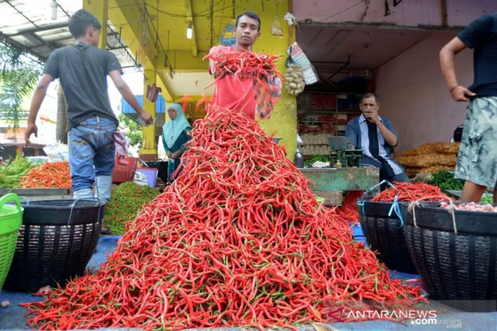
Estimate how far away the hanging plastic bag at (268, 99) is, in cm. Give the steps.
Opposite edges: (268, 74), (268, 118)
Physical span ≈ 35.2 cm
Span in the image = 118 − 74 = 44 px
Focal length ≈ 350 px
Distance = focal length × physical span / span in the image = 350 × 35.2 / 44 = 280.0 cm
